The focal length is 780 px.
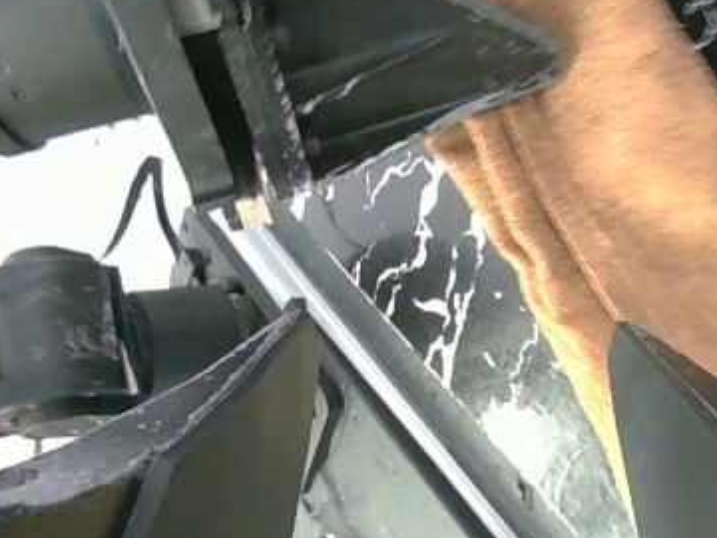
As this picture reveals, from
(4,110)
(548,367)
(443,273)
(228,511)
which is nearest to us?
(228,511)

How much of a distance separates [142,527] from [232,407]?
2.8cm

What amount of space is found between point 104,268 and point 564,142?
268mm

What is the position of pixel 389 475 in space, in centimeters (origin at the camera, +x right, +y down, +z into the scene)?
(1.5, 9.5, 36.7)

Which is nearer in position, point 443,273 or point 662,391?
point 662,391

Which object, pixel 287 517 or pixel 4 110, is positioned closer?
pixel 287 517

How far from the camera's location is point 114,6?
153mm

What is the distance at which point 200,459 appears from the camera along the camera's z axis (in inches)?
3.66

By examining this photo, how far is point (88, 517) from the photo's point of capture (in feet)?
0.223

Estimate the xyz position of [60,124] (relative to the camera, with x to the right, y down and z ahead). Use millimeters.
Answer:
(-66, -32, 183)

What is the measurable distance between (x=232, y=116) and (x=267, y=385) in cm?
8.3

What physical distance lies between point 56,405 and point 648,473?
316 millimetres

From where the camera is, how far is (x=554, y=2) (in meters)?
0.215

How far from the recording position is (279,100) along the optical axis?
0.180 metres

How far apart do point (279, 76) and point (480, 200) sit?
0.293 feet

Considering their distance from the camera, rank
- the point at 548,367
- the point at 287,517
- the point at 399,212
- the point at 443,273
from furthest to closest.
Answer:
the point at 399,212 > the point at 443,273 > the point at 548,367 > the point at 287,517

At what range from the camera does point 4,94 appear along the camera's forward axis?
0.173m

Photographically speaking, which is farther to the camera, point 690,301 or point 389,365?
point 389,365

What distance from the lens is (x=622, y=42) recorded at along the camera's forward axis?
0.676 ft

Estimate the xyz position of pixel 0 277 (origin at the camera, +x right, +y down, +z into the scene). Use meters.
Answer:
(-0.162, 0.004, 0.381)

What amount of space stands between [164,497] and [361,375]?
0.310 m

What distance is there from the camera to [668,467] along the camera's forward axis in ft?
0.338

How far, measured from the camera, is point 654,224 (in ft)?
0.662
